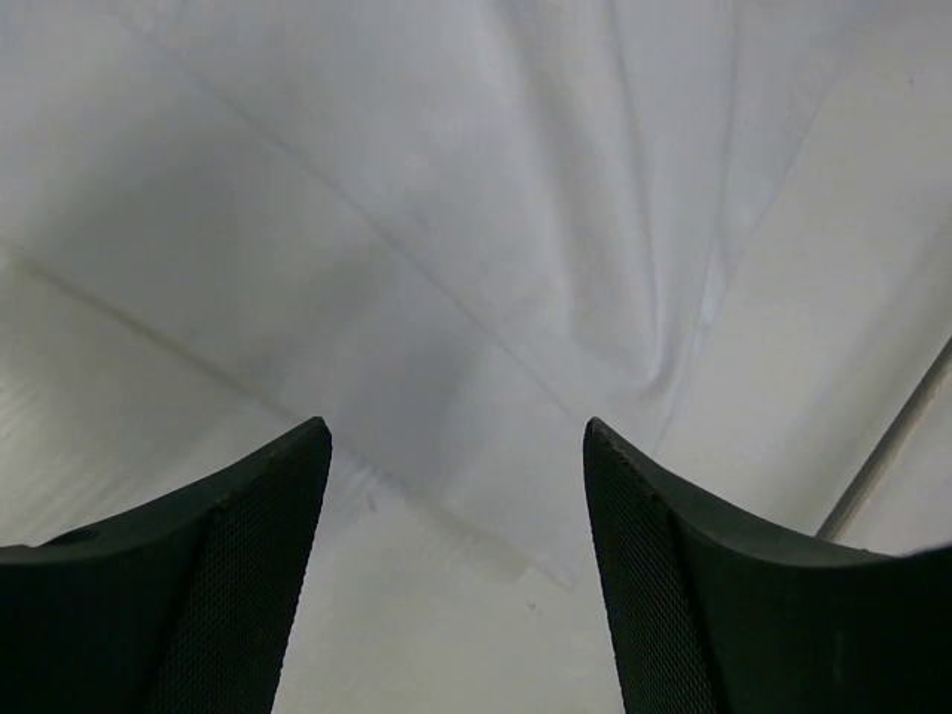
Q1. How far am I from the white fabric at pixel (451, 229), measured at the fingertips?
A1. 0.09 m

